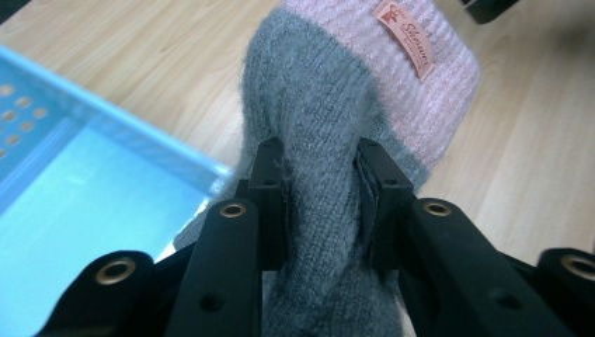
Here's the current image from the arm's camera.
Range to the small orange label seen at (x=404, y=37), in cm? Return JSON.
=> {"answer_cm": 11}
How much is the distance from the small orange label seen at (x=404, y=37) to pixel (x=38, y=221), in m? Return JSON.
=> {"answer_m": 0.31}
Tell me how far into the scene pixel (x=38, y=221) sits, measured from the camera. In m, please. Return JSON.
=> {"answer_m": 0.25}
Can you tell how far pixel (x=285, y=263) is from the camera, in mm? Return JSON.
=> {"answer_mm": 89}
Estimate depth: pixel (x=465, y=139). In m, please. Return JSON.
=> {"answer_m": 0.27}
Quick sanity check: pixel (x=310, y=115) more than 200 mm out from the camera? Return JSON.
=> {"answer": false}
